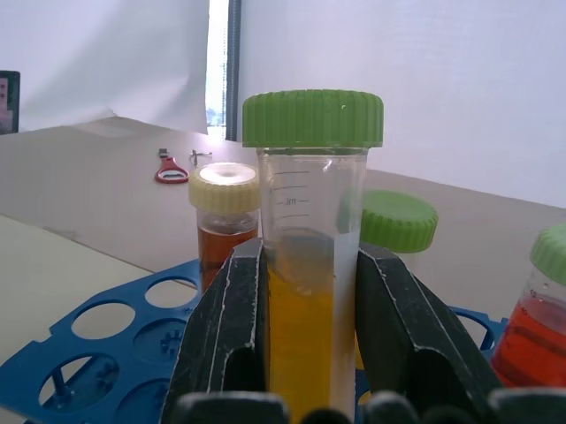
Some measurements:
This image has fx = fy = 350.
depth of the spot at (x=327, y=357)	9 centimetres
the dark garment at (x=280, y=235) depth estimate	no dark garment in view
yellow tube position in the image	(x=310, y=291)
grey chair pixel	not visible
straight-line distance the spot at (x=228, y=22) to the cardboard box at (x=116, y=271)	not found
